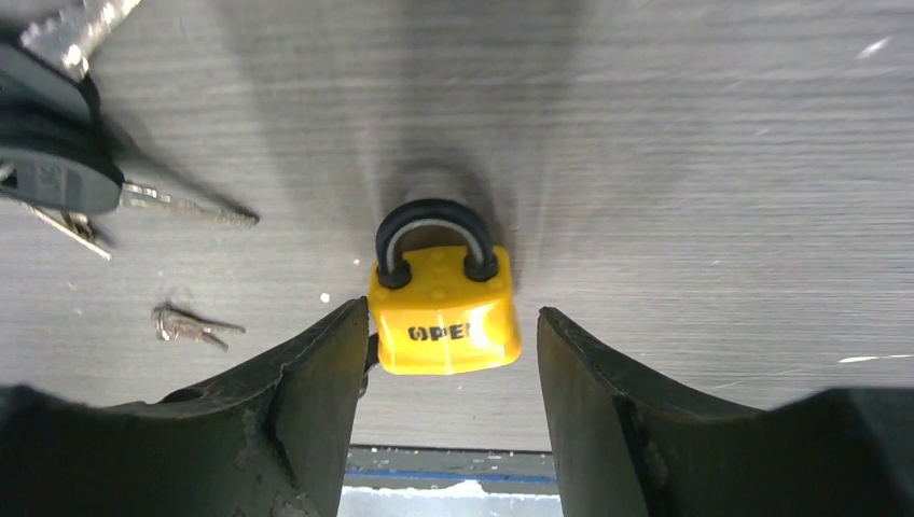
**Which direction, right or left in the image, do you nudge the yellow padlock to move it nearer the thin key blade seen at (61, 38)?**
left

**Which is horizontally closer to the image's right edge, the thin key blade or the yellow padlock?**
the yellow padlock

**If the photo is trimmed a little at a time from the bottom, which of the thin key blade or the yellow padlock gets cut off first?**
the yellow padlock

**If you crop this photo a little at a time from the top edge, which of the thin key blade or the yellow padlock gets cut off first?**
the thin key blade

